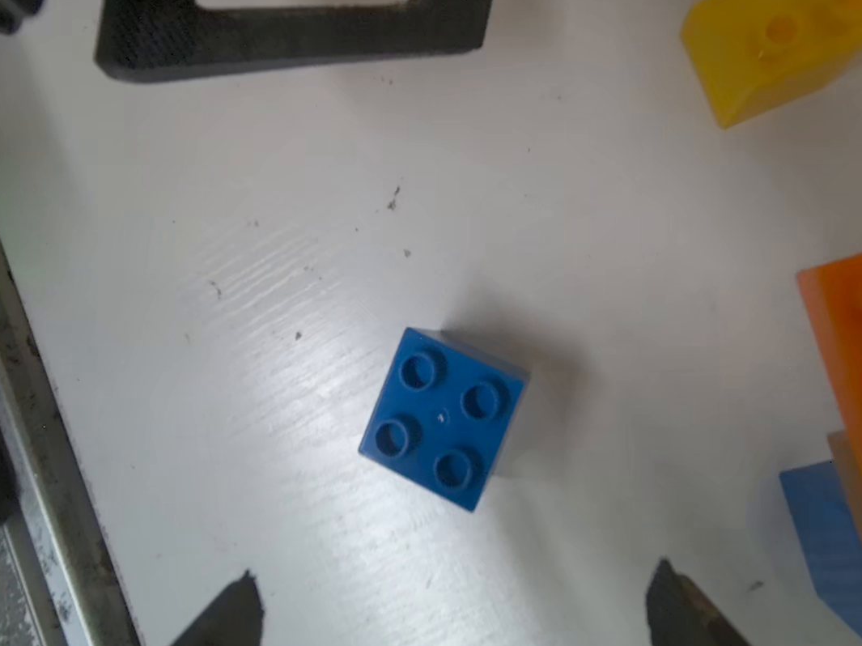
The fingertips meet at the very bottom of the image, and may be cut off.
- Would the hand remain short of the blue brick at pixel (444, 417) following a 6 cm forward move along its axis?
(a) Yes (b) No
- b
